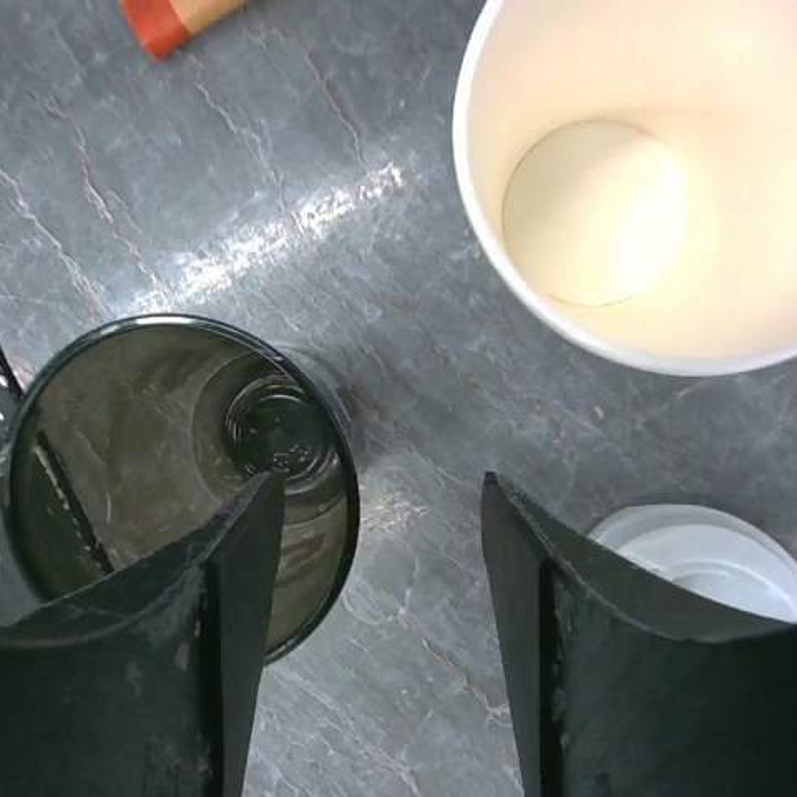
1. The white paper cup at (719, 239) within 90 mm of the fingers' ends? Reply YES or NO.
NO
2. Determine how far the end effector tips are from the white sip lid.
about 124 mm
